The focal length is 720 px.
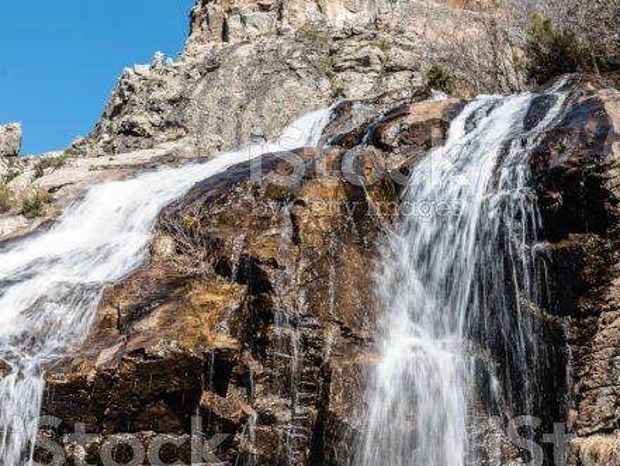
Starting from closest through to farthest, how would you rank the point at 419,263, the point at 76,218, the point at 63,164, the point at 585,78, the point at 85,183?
the point at 419,263, the point at 585,78, the point at 76,218, the point at 85,183, the point at 63,164

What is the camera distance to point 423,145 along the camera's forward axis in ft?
33.8

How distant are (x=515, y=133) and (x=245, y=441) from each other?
503 cm

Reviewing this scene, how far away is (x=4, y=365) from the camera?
24.5ft

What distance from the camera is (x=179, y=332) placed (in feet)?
25.0

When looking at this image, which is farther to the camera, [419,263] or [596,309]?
[419,263]

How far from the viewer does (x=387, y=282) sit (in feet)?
28.0

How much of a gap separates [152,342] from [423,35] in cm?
2691

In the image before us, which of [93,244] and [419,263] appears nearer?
[419,263]

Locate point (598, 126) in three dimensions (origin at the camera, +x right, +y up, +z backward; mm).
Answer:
(3160, 1171, -7635)

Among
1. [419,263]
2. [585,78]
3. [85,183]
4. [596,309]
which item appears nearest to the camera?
[596,309]

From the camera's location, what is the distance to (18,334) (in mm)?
8409

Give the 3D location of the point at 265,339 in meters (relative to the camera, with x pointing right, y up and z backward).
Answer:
(-0.47, -1.15, -7.86)

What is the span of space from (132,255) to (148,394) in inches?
138

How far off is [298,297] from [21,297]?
3.69 metres

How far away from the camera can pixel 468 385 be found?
25.3 ft

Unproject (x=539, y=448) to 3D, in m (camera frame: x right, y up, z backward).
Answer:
(2.35, -2.19, -7.25)

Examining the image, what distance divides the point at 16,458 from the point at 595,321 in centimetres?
577

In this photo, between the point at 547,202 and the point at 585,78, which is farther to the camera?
the point at 585,78

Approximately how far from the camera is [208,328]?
7.71 metres

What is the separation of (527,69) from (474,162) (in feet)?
31.2

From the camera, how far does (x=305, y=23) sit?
3651 cm

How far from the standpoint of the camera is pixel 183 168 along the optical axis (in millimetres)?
15244
